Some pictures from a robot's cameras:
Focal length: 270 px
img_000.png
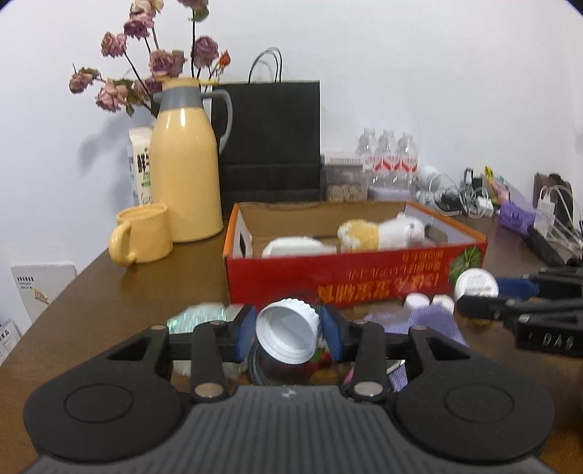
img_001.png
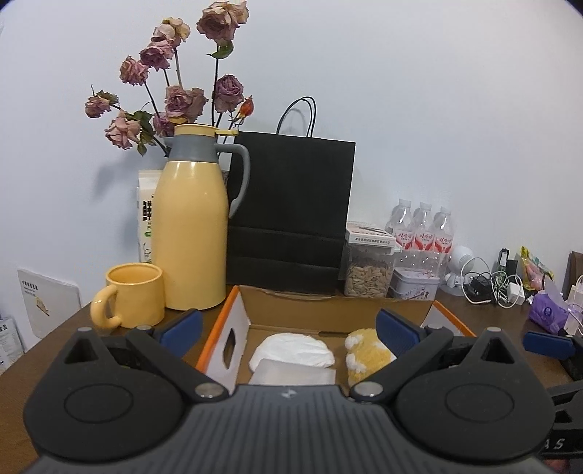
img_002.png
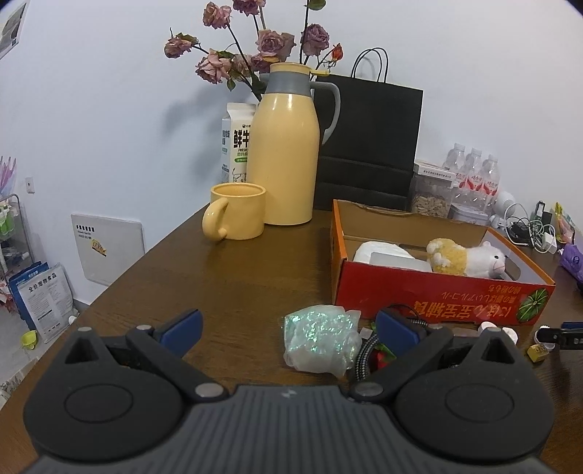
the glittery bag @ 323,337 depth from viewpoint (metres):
0.197
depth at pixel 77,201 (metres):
0.870
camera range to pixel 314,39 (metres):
0.428
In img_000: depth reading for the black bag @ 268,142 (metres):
0.596
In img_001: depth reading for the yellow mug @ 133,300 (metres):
0.343
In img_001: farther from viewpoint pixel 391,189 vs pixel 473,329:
pixel 391,189
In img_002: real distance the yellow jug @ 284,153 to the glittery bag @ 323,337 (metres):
0.358
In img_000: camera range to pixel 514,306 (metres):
0.126
